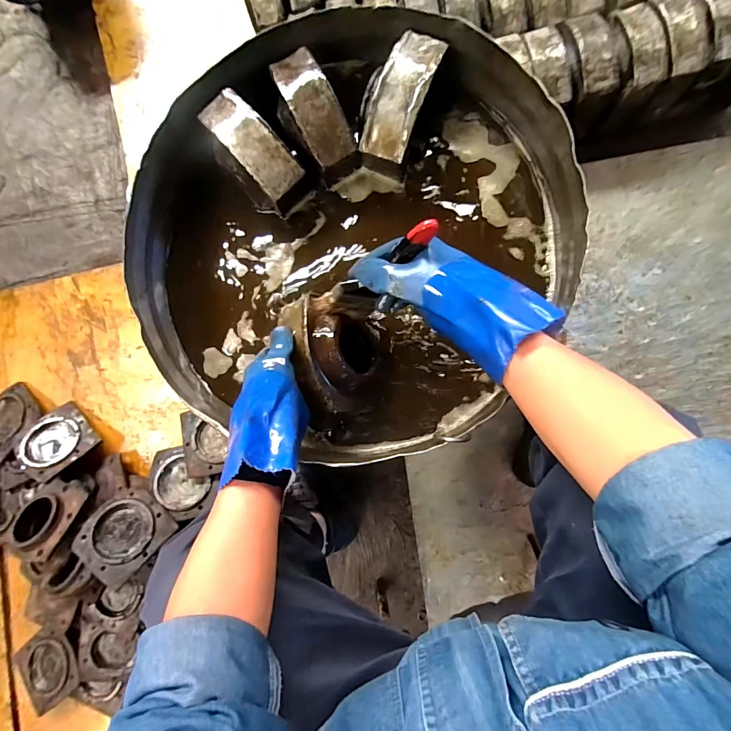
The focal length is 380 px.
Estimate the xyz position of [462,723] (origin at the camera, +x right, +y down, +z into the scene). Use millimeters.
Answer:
(56, 208, 222)

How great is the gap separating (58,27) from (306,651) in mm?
1521

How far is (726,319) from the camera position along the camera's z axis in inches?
29.17

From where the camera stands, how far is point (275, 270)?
1.796ft

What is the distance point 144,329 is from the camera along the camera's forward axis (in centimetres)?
49.1

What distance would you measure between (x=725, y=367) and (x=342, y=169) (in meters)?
0.797

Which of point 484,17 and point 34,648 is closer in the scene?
point 484,17

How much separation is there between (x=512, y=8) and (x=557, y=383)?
2.593 ft

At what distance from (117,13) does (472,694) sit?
59.44 inches

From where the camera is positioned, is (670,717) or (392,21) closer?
(670,717)

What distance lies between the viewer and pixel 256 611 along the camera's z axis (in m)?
0.323

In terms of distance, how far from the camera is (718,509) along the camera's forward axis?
21.3 centimetres

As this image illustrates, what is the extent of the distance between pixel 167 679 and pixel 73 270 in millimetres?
989

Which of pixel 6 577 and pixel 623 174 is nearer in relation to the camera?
pixel 623 174

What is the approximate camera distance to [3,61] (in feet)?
3.410

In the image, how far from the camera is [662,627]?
0.743ft

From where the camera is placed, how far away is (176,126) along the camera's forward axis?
1.702 ft

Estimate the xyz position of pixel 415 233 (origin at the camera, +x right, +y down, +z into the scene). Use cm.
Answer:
(4.8, -12.7, 36.9)

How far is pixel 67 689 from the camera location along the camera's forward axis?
0.855m

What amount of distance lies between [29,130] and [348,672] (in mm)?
1393

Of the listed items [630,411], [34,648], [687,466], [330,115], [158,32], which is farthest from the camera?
[158,32]

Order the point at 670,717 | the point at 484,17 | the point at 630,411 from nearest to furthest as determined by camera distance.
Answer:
the point at 670,717 → the point at 630,411 → the point at 484,17

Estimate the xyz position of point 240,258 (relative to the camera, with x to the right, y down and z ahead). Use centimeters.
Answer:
(-18.0, -15.4, 55.4)
